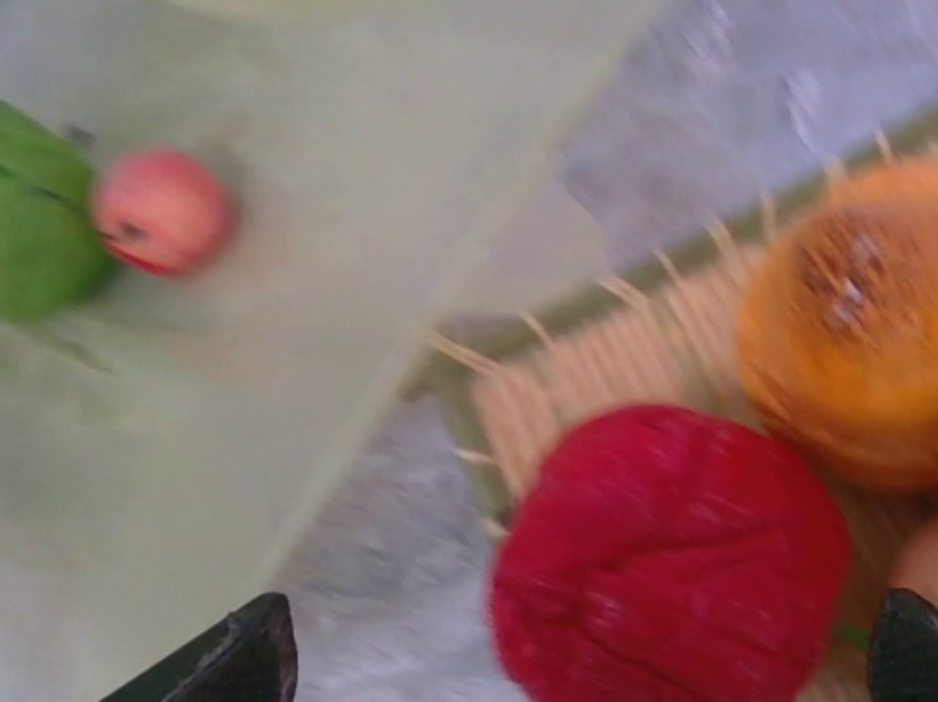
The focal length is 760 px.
Question: I'm aiming for the green fruit @ (26, 254): left or right from here?
Answer: left

Question: Am I to the right of the wrinkled red fruit @ (674, 557), meaning I should slide left?
Answer: no

Question: How far should the end effector advance along its axis to be level with the green fruit @ (26, 254)?
Answer: ~16.6 cm

Question: Determine the axial distance between the fingertips and the wrinkled red fruit @ (674, 557).
Answer: ~2.6 cm

